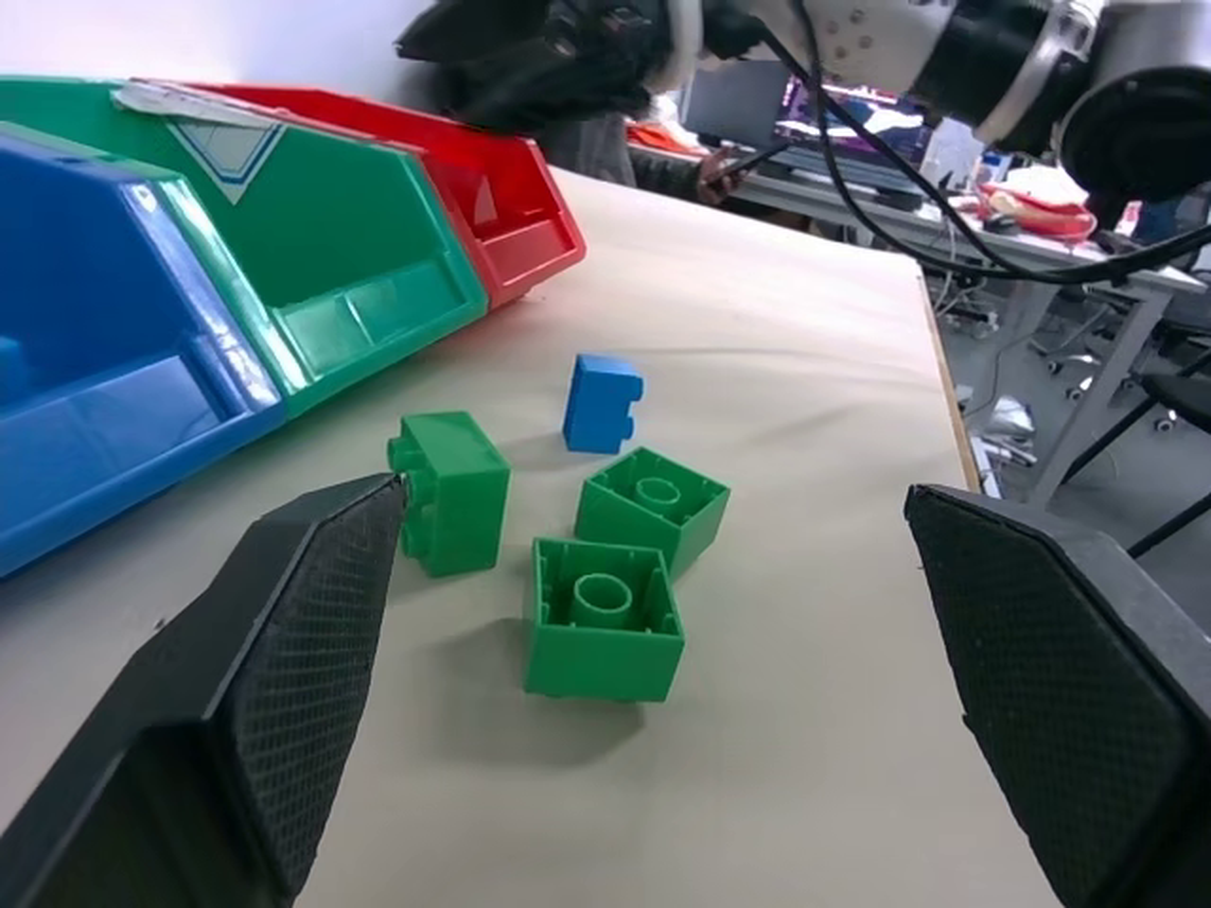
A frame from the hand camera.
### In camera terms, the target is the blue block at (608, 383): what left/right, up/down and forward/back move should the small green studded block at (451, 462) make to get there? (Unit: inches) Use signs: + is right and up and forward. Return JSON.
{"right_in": 1.5, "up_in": 1.1, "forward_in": 2.9}

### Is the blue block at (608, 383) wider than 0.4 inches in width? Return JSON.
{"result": true}

